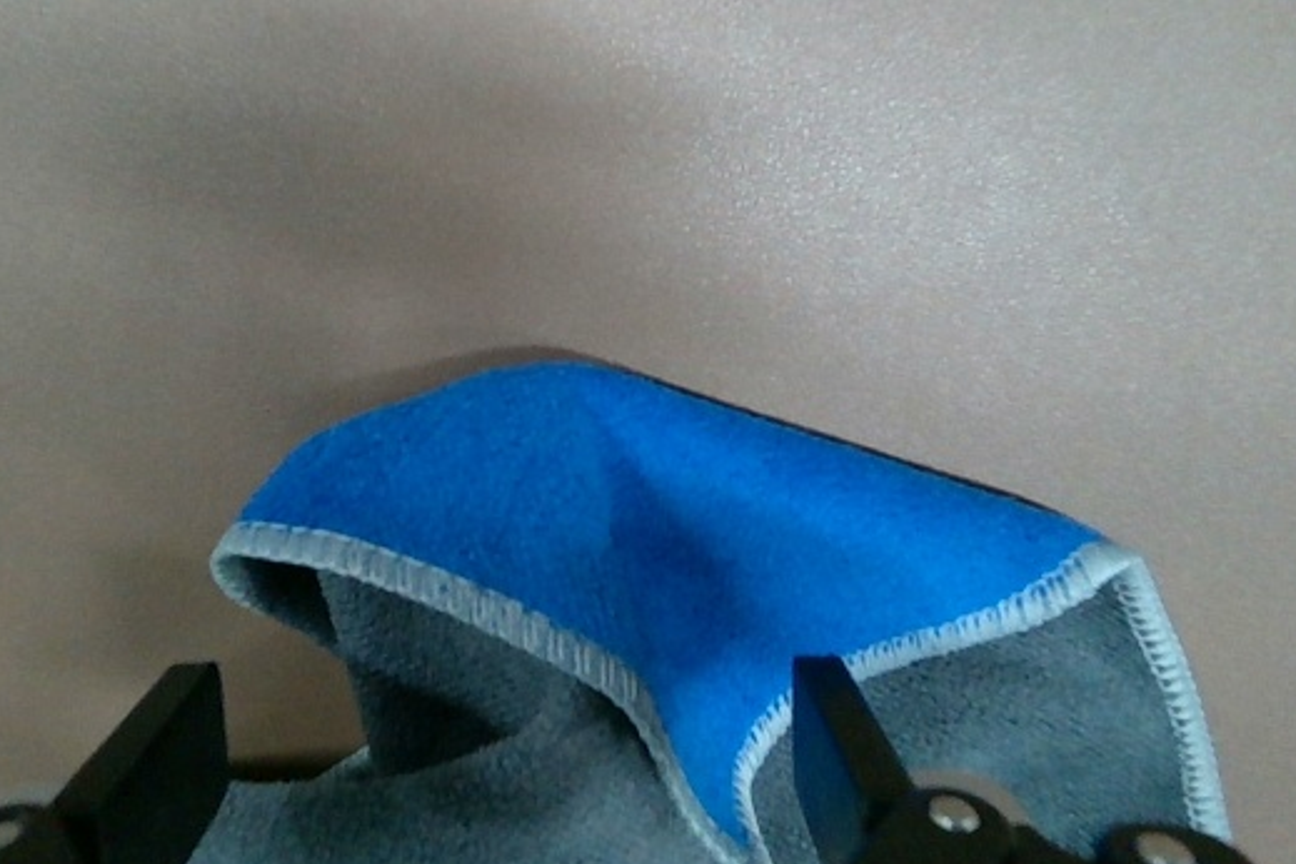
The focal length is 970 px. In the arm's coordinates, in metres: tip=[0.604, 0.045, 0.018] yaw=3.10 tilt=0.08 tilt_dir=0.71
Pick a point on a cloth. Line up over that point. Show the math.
Cloth: at (565, 568)
Spot straight below the gripper: (511, 672)
Error right in the picture ≈ 0.011 m
Error up in the picture ≈ 0.025 m
Picture right, in the arm's axes = (cos(yaw), sin(yaw)) = (cos(3.10), sin(3.10)) = (-0.999, 0.042)
Picture up, in the arm's axes = (-sin(yaw), cos(yaw)) = (-0.042, -0.999)
Move = error right * picture right + error up * picture up = 0.011 * (-0.999, 0.042) + 0.025 * (-0.042, -0.999) = (-0.012, -0.025) m
Target = tip + move = (0.604, 0.045) + (-0.012, -0.025) = (0.592, 0.020) m
Length of the move = sqrt((-0.012)^2 + (-0.025)^2) = 0.028 m
Lined up before moving (within 0.02 m)? 0.028 >= 0.02, so no
